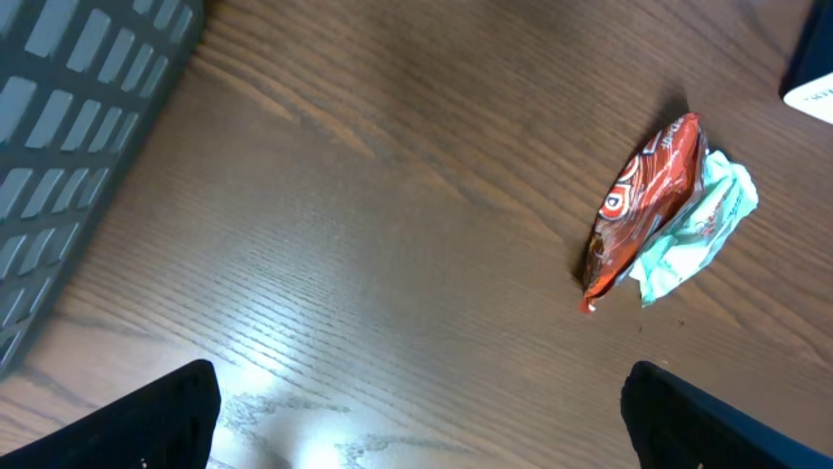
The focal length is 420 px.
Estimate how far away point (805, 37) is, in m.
0.343
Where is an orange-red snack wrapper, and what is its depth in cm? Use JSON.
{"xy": [657, 186], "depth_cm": 31.0}
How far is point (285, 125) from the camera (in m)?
0.302
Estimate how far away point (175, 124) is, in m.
0.293
